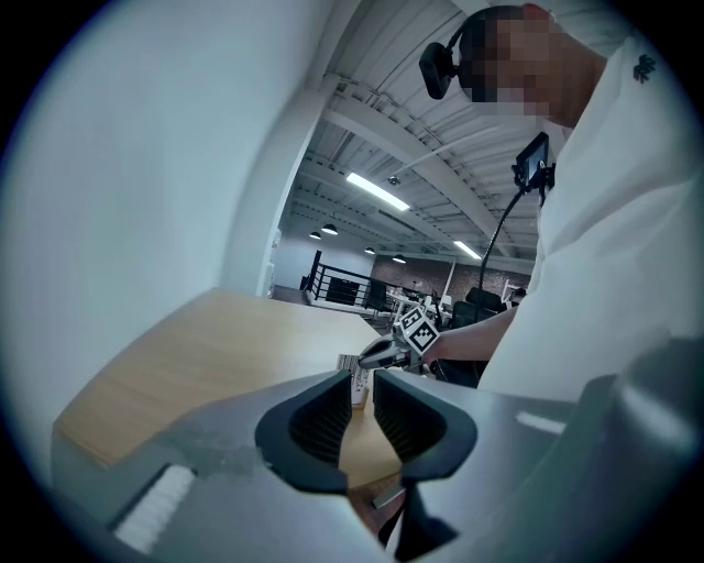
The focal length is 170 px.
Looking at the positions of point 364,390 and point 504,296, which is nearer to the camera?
point 364,390

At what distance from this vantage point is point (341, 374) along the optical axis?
0.320 feet

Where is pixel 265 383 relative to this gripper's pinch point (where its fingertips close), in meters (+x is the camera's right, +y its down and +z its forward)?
(-0.240, 0.193, 0.252)

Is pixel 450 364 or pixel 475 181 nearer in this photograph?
pixel 450 364

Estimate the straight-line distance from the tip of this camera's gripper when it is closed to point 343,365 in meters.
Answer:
0.305

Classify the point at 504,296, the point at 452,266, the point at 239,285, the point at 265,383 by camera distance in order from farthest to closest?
the point at 452,266
the point at 504,296
the point at 239,285
the point at 265,383

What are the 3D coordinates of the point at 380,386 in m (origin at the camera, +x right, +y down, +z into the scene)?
(0.015, 0.061, 0.092)

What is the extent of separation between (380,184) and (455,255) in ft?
8.998

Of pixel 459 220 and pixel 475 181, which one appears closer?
pixel 475 181

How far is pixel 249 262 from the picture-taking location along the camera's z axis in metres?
1.152

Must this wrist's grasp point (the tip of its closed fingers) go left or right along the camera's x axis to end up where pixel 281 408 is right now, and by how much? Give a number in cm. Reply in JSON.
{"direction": "left", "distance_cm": 4.2}

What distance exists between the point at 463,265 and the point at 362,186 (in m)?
3.327

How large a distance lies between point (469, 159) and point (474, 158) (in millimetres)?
81

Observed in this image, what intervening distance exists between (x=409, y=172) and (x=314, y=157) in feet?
6.062

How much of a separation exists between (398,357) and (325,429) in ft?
1.072

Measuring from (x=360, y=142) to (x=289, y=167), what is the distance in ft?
5.573

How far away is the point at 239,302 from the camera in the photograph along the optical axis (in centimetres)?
78.0

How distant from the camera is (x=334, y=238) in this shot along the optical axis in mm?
4838

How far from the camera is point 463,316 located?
52.90 inches

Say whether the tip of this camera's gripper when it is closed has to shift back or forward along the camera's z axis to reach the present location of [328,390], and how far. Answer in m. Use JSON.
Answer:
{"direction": "back", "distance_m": 0.029}

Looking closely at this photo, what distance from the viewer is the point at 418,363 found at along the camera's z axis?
36.8 cm

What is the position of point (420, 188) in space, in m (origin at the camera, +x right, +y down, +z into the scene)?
(1.222, -1.878, 2.756)

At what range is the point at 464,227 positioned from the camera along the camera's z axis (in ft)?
11.198

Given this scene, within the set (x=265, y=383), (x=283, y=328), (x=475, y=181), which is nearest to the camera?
(x=265, y=383)

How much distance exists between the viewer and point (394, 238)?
472.2 cm

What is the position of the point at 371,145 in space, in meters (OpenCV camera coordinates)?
(0.233, -2.177, 2.084)

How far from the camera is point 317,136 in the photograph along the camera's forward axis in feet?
6.933
